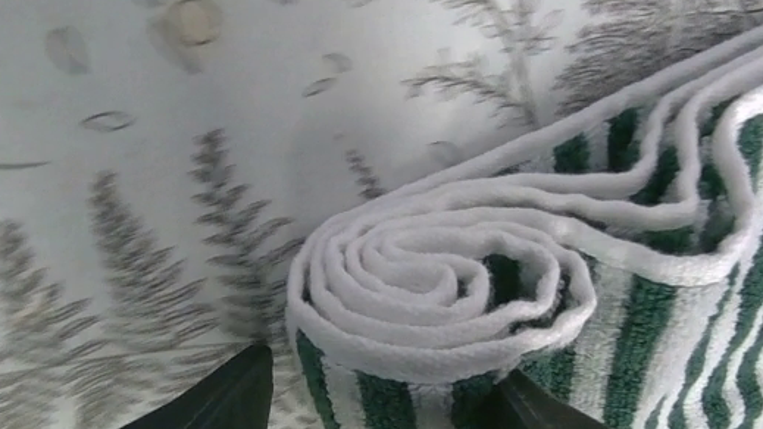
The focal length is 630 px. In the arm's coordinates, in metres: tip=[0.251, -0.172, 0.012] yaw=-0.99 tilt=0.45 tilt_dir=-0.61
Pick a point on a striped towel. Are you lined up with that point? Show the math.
Striped towel: pixel (713, 253)
Spot straight below the gripper: (369, 360)
Offset right in the picture ≈ 0.080 m
Offset up in the picture ≈ 0.020 m
Picture right, in the arm's axes = (cos(yaw), sin(yaw)) = (cos(-0.99), sin(-0.99)) = (0.549, -0.836)
Picture up, in the arm's axes = (-sin(yaw), cos(yaw)) = (0.836, 0.549)
Move = offset right × picture right + offset up × picture up = 0.080 × (0.549, -0.836) + 0.020 × (0.836, 0.549) = (0.061, -0.056) m
New position = tip + move = (0.251, -0.172) + (0.061, -0.056) = (0.312, -0.228) m
Length of the move = √(0.061² + (-0.056)²) = 0.083 m
Lined up (within 0.02 m)? 0.083 ≥ 0.02, so no
